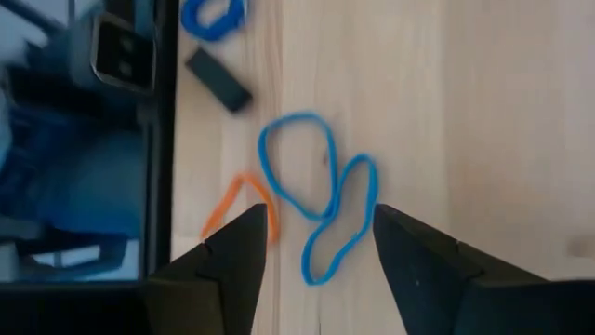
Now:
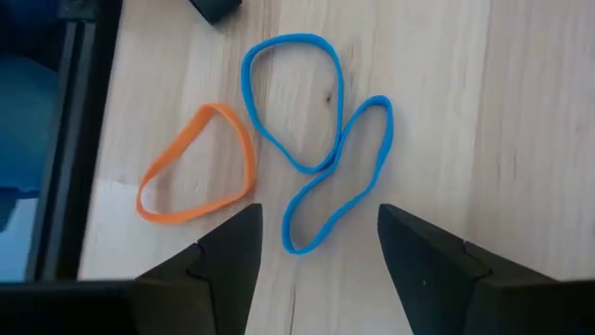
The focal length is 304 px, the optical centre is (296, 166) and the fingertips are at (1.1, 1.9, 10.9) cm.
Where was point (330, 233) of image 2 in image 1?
[339, 265]
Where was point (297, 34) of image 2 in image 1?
[296, 112]
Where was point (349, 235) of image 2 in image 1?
[355, 269]
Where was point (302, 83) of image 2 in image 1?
[304, 149]
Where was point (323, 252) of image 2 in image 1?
[337, 284]
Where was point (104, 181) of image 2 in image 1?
[178, 235]
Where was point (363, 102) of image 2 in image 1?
[351, 159]
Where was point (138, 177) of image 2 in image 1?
[199, 231]
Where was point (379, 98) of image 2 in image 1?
[363, 155]
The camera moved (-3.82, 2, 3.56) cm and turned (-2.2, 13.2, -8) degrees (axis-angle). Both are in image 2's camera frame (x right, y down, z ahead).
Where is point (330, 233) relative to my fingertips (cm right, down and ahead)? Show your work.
Same point in image 1: (339, 265)
Lens distortion: small
Without the rotation = (339, 265) rotated by (2.2, -13.2, 8) degrees = (256, 252)
Shift in x = 256 − 330 = -74 px
Pixels from centre = 256 − 296 = -40 px
Depth = (focal length × move right − pixels from centre × move ahead) / shift = (304 × (-3.82) − (-40) × 3.56) / (-74) = (-1161.28 − (-142.4)) / (-74) = -1018.88 / (-74) = 13.8 cm
Right of the camera = (x − centre x) × depth / focal length = (330 − 296) × 13.8 / 304 = 1.5 cm
Down from the camera = (y − centre y) × depth / focal length = (233 − 166) × 13.8 / 304 = 3.0 cm
Offset = (right, down, depth) − fingertips = (1.5, 3.0, 13.8) − (1.1, 1.9, 10.9) = (0.4, 1.1, 2.9) cm
Is that point where the fingertips would close? no
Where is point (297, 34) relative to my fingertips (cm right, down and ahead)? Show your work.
Same point in image 1: (296, 112)
Lens distortion: small
Without the rotation = (296, 112) rotated by (2.2, -13.2, 8) degrees = (233, 94)
Shift in x = 233 − 297 = -64 px
Pixels from centre = 233 − 296 = -63 px
Depth = (focal length × move right − pixels from centre × move ahead) / shift = (304 × (-3.82) − (-63) × 3.56) / (-64) = (-1161.28 − (-224.28)) / (-64) = -937 / (-64) = 14.6 cm
Right of the camera = (x − centre x) × depth / focal length = (297 − 296) × 14.6 / 304 = 0.0 cm
Down from the camera = (y − centre y) × depth / focal length = (34 − 166) × 14.6 / 304 = -6.3 cm
Offset = (right, down, depth) − fingertips = (0.0, -6.3, 14.6) − (1.1, 1.9, 10.9) = (-1.1, -8.2, 3.7) cm
Is that point where the fingertips would close? no
